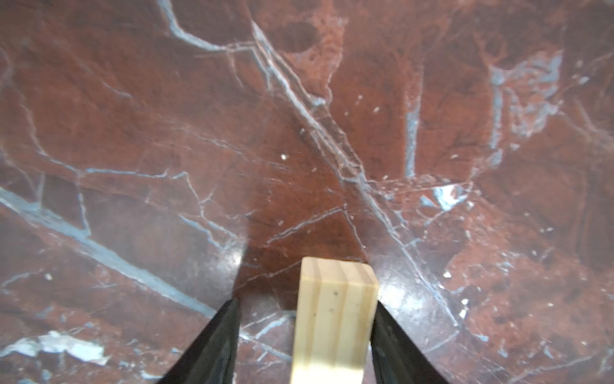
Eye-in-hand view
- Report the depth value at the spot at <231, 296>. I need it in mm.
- 97 mm
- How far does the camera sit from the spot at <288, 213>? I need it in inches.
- 3.5 in
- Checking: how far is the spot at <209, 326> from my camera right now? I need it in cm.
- 7.5 cm
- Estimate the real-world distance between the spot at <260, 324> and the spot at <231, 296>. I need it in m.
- 0.018 m
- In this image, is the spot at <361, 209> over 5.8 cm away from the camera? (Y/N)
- Y
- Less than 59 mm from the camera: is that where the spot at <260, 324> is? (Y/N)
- N
